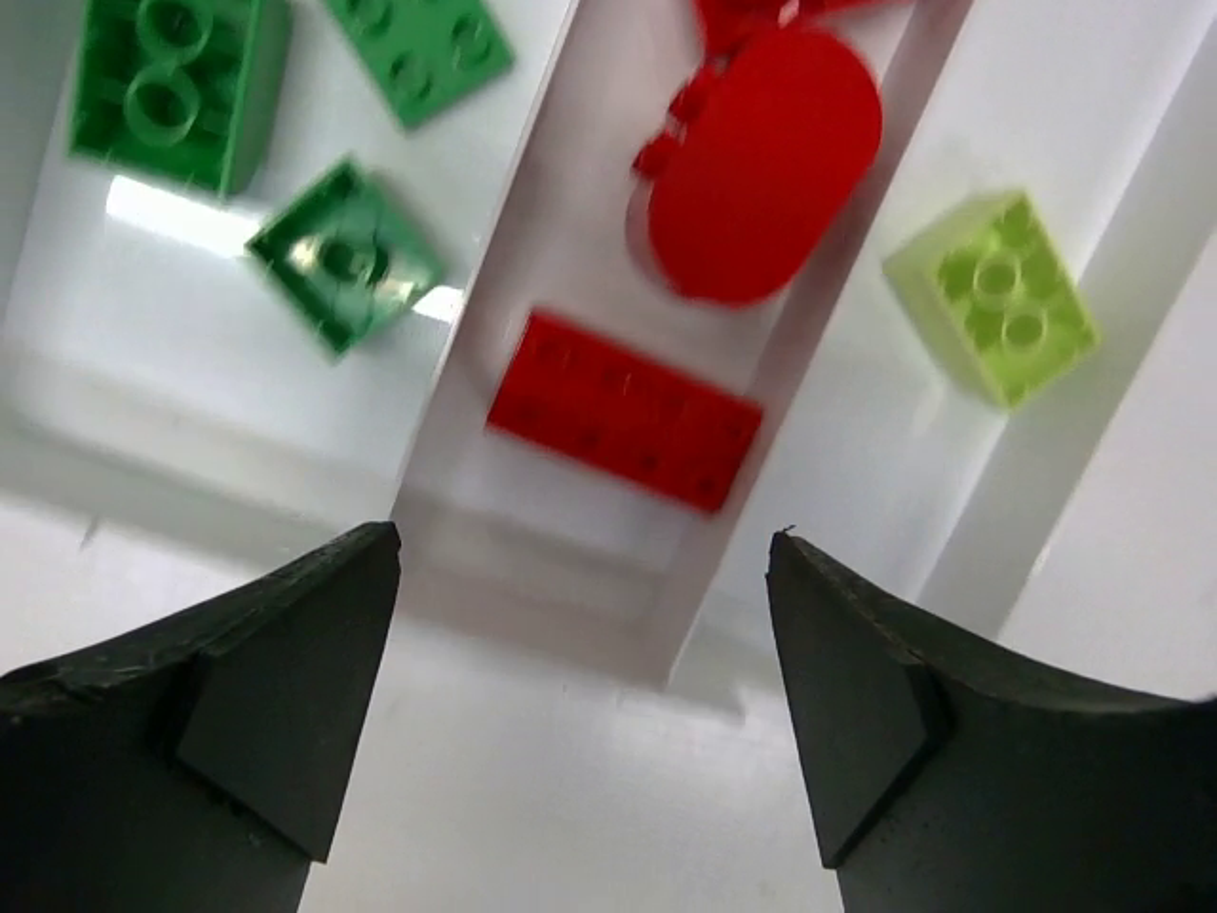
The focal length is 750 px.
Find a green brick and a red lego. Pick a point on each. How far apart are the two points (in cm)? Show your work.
Green brick: at (348, 257), depth ≈ 16.8 cm
Red lego: at (584, 398), depth ≈ 18.1 cm
Offset across the image ≈ 6.1 cm
Depth offset = 18.1 − 16.8 = 1.3 cm
Straight-line distance = √(offset across the image² + depth offset²) = √(6.1² + 1.3²) = 6.2 cm
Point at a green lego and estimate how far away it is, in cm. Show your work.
Pixel: (982, 284)
Opposite edges: (945, 217), (1045, 384)
Size in the image = √((1045 − 945)² + (384 − 217)²) = 195 px
True size ≈ 5.1 cm
Depth = focal length × true size / size in the image = 750 × 5.1 / 195 = 19.6 cm
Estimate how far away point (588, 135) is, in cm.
18.5
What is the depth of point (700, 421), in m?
0.19
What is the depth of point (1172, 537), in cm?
24.0
